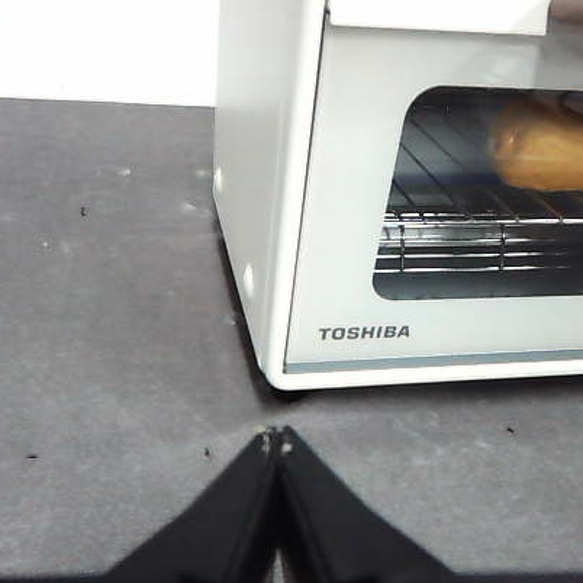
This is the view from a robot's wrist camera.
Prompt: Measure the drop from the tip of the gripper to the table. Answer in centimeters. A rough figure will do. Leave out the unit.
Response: 12

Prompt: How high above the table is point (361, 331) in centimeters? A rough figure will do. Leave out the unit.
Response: 5

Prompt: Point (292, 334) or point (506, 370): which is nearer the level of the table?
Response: point (506, 370)

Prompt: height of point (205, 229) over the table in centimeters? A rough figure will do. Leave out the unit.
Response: 0

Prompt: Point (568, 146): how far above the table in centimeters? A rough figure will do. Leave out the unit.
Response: 12

